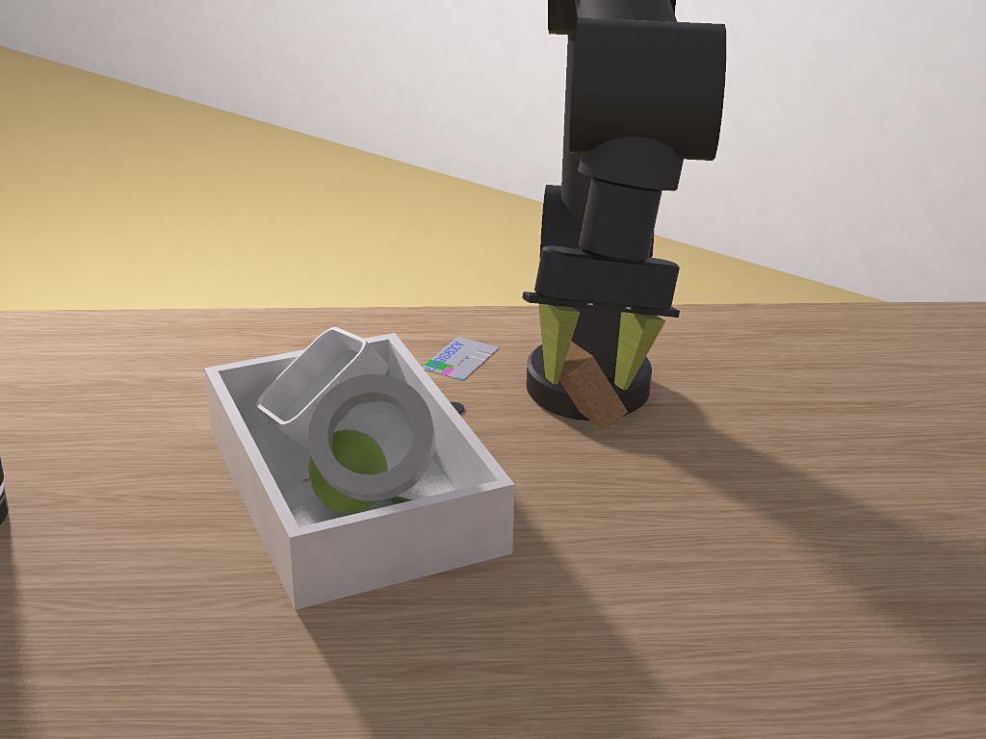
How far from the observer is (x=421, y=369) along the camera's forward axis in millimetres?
1302

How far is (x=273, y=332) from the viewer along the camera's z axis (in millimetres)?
1523

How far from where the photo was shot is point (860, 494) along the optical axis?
125.8cm

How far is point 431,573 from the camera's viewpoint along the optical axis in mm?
1139

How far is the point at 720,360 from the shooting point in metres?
1.48

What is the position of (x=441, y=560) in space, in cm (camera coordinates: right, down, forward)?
(-4.5, 16.6, 113.7)

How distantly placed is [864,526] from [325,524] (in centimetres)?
50.0

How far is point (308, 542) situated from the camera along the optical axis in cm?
106.8

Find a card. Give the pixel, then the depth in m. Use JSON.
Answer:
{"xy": [459, 358], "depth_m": 1.475}

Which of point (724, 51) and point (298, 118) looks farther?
point (298, 118)

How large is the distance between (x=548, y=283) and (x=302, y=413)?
296 millimetres

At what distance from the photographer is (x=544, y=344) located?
1045mm

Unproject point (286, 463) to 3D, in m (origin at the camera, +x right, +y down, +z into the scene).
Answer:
(-0.202, 0.092, 1.281)

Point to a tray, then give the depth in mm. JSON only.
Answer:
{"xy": [315, 378], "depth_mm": 1313}

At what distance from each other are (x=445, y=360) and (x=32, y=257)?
2559 millimetres

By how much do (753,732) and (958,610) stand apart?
0.25 meters

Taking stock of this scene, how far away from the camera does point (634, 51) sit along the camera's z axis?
955mm

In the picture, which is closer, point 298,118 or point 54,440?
point 54,440

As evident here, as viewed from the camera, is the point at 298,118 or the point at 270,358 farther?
the point at 298,118
